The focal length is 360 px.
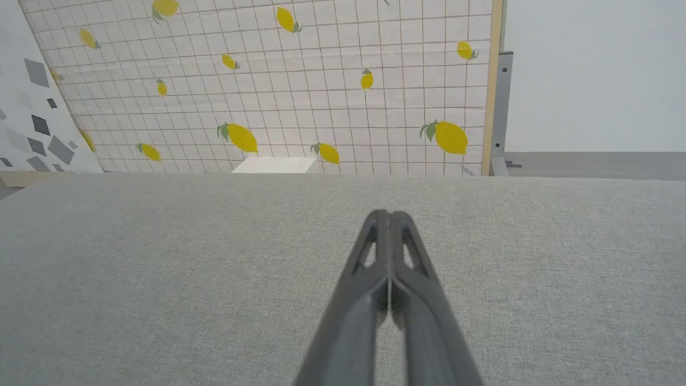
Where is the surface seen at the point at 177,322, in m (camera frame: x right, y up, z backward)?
(-0.122, -0.096, -0.282)

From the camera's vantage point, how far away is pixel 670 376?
189mm

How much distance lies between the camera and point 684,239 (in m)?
0.28

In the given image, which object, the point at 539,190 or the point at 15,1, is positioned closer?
the point at 539,190

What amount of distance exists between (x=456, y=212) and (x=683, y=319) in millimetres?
189

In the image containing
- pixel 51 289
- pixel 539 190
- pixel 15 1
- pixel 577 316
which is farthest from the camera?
pixel 15 1

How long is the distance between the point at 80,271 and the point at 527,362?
0.38 metres

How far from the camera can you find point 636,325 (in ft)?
0.71

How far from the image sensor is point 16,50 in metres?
1.12

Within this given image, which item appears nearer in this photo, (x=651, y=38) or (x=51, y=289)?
(x=51, y=289)

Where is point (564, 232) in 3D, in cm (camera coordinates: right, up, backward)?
(19.7, -3.6, -30.6)

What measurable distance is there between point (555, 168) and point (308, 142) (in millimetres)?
718

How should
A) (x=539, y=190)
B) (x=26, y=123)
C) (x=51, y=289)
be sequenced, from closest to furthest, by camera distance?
1. (x=51, y=289)
2. (x=539, y=190)
3. (x=26, y=123)

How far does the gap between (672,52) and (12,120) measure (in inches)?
78.41

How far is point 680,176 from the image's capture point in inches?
35.78

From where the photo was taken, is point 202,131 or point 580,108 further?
point 202,131

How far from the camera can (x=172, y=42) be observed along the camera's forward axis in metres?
0.97

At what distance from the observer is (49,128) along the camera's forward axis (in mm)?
1271

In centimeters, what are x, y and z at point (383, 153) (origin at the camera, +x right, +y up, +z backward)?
(11.3, 10.7, -97.3)

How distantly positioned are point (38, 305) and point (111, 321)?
0.09m

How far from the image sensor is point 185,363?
0.824ft

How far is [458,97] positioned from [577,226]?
0.59 meters

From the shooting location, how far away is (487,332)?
9.11 inches
